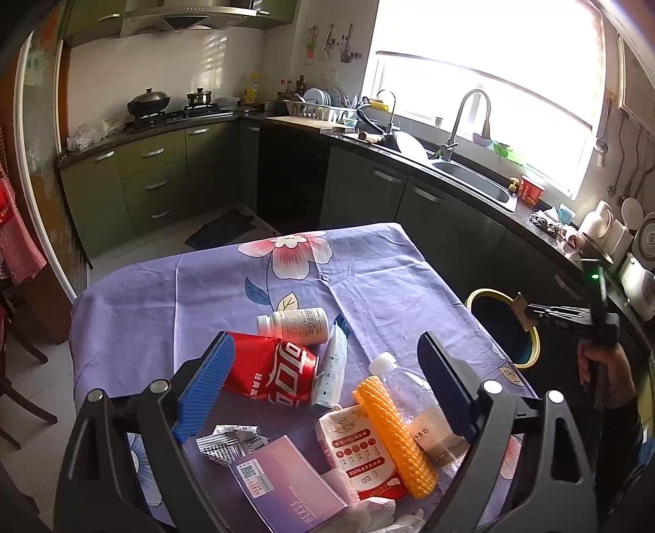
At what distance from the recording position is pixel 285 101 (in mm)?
1392

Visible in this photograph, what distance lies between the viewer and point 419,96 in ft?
3.926

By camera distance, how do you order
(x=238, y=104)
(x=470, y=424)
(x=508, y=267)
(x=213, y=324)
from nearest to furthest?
(x=470, y=424) → (x=213, y=324) → (x=508, y=267) → (x=238, y=104)

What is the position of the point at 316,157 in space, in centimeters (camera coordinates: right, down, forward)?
(-4.4, -53.4, 112.8)

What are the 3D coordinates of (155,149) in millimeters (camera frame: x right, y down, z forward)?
(-1034, -726, 1147)

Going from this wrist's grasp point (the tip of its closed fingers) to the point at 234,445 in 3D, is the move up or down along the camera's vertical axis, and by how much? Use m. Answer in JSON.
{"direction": "down", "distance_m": 0.102}

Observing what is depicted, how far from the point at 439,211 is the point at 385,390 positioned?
76.4 cm

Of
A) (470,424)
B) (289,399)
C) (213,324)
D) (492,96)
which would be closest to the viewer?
(470,424)

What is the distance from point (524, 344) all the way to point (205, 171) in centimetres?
188.8

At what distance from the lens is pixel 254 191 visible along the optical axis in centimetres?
164.4

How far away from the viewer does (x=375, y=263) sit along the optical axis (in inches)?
18.20

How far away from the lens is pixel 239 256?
1.279 ft

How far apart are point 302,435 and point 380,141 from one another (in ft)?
3.673

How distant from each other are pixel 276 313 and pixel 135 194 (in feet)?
5.083

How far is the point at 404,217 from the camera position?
93.6 centimetres

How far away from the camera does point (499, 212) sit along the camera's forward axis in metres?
0.652

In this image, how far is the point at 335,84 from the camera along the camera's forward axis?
4.656 feet

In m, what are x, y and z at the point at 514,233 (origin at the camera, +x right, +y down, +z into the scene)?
(0.606, -0.114, 0.635)

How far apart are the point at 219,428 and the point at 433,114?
162.4cm

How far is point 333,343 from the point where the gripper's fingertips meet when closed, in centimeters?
16.7

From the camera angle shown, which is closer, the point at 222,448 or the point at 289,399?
the point at 222,448

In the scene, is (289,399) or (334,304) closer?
(289,399)

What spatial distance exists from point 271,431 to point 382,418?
11.7 centimetres

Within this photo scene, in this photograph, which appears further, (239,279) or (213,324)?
(239,279)

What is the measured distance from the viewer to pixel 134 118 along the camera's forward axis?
3.769 ft

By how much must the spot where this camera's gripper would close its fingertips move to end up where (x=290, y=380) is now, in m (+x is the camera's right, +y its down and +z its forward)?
(-0.033, 0.070, 0.088)

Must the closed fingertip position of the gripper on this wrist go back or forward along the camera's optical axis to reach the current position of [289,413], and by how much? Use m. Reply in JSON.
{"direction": "forward", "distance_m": 0.111}
